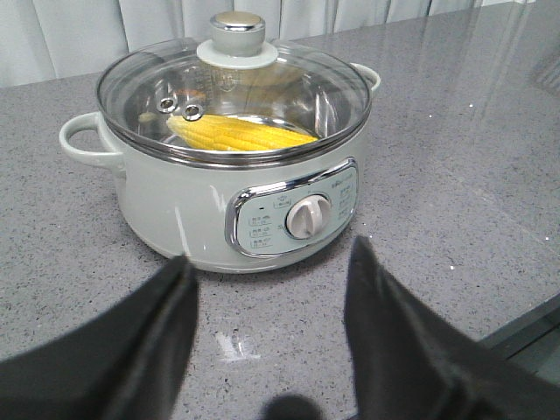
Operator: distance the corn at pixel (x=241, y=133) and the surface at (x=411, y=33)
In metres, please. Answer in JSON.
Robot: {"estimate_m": 0.64}
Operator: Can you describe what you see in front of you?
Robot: A pale electric pot with a clear lid sits on a grey speckled countertop with a yellow corn cob inside, and my dark, blurry gripper fingers show at the bottom of the view.
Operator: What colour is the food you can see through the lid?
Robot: Yellow
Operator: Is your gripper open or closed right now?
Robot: My gripper is open, with a gap between its two fingers.
